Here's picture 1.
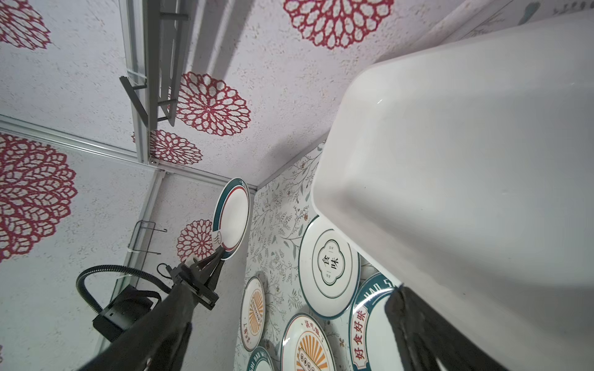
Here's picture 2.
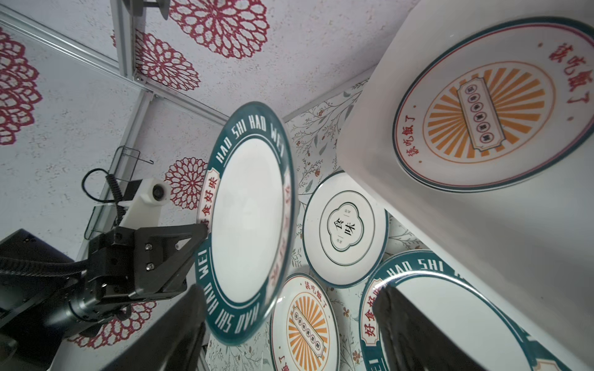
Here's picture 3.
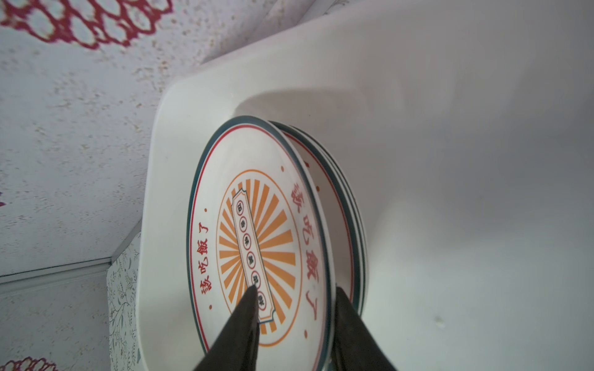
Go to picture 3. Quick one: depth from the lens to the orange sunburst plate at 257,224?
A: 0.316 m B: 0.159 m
B
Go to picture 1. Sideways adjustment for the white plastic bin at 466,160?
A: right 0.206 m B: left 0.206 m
A
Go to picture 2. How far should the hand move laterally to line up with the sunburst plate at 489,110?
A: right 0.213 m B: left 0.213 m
A
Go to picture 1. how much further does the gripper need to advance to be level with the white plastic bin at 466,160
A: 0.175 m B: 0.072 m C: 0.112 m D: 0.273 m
A
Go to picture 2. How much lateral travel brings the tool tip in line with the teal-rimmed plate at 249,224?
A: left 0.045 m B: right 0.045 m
A
